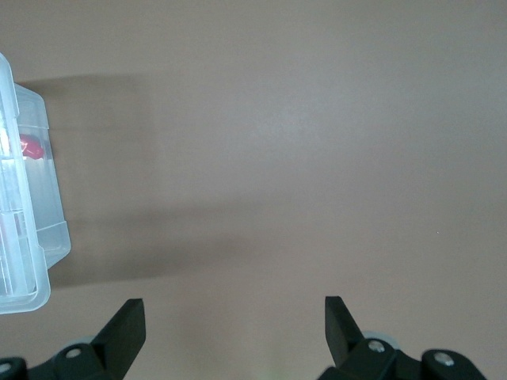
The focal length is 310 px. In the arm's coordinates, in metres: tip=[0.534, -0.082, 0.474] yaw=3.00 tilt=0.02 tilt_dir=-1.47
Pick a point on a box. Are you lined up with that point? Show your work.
Box: pixel (34, 231)
Going straight down, the gripper lands at: (249, 197)
Offset right in the picture ~ -0.324 m
Offset up in the picture ~ -0.026 m
Picture right, in the arm's axes = (cos(yaw), sin(yaw)) = (cos(3.00), sin(3.00)) = (-0.990, 0.141)
Picture up, in the arm's axes = (-sin(yaw), cos(yaw)) = (-0.141, -0.990)
Move = offset right * picture right + offset up * picture up = -0.324 * (-0.990, 0.141) + (-0.026) * (-0.141, -0.990) = (0.324, -0.020) m
New position = tip + move = (0.534, -0.082) + (0.324, -0.020) = (0.858, -0.102) m
Length of the move = sqrt(0.324**2 + (-0.020)**2) = 0.325 m
Lined up (within 0.02 m)? 0.325 >= 0.02, so no
